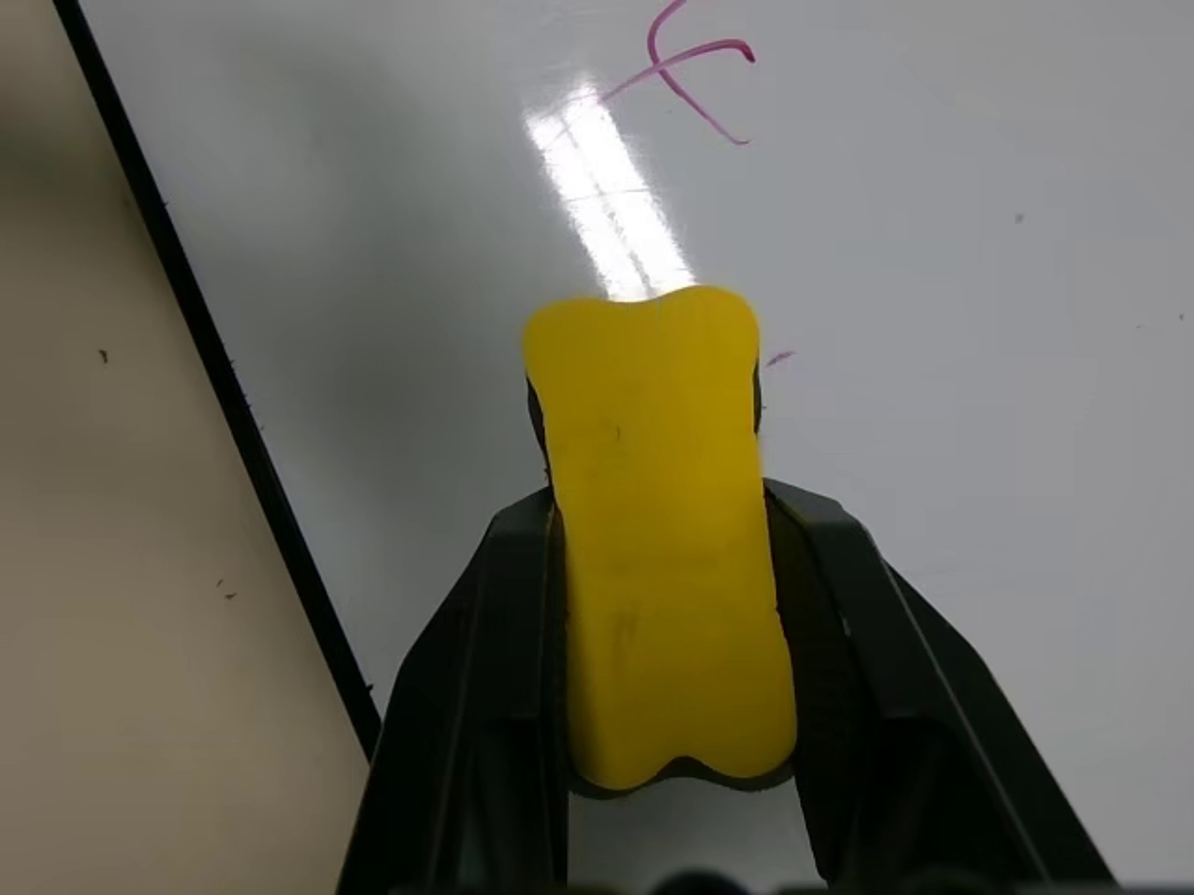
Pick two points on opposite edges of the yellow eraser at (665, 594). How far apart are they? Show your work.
Actual size ≈ 5.7 cm
Edges: (637, 303), (683, 766)
Size in pixels = √((683 - 637)² + (766 - 303)²) = 465 px
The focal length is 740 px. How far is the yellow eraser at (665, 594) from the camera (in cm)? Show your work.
Depth = focal length · actual size / size in pixels = 740 · 5.7 / 465 = 9.1 cm
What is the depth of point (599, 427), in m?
0.09
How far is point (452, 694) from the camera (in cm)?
6.2
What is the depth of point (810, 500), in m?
0.09
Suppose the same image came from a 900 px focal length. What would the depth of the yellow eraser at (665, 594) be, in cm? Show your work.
Depth = focal length · actual size / size in pixels = 900 · 5.7 / 465 = 11.0 cm
